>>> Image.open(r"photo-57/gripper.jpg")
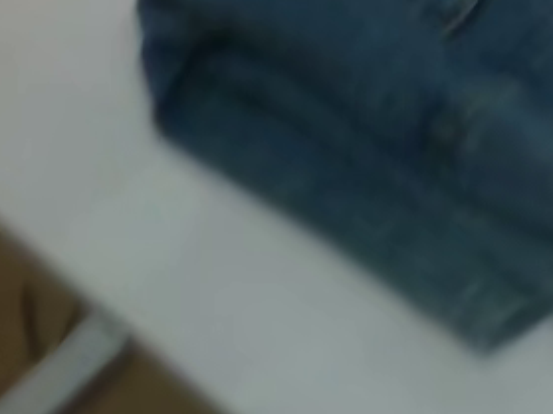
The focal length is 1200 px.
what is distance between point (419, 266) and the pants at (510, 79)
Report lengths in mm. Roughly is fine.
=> 97 mm
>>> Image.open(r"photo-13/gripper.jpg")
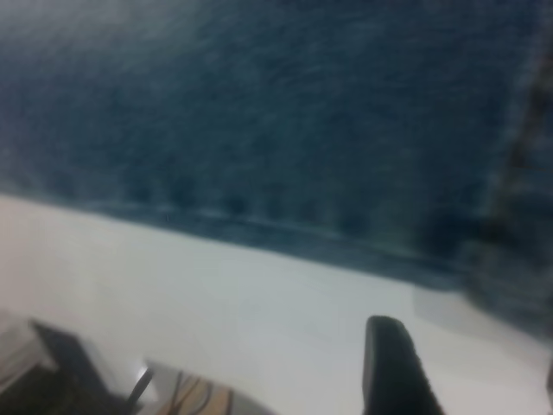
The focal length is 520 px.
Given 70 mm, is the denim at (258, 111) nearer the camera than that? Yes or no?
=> no
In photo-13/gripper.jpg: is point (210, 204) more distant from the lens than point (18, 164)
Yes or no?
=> no
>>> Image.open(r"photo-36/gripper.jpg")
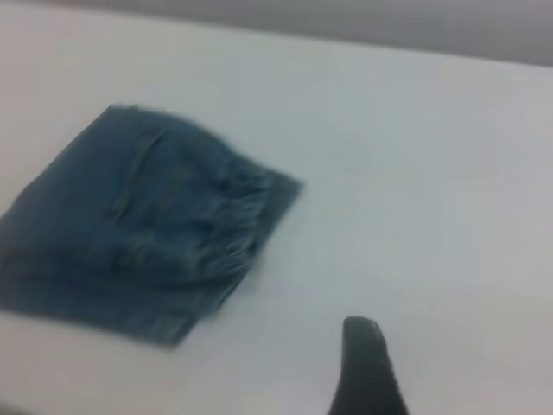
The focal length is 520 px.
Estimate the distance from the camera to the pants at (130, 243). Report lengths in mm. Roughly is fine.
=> 509 mm
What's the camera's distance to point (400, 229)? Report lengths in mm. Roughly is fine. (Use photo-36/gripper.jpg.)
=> 521 mm
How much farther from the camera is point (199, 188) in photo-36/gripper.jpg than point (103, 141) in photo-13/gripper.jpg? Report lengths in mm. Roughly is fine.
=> 398 mm
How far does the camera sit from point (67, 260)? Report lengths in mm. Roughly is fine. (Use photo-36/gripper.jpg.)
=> 509 mm
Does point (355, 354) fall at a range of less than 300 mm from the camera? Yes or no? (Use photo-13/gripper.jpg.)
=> yes
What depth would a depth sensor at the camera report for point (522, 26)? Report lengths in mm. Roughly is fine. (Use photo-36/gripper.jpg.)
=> 703 mm
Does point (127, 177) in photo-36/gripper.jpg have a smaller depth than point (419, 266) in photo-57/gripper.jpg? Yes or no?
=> no
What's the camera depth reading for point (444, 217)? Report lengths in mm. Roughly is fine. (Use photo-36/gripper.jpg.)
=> 526 mm
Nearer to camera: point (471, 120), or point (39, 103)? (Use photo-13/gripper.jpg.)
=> point (471, 120)
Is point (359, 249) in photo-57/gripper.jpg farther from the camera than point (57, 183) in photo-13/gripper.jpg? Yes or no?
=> yes
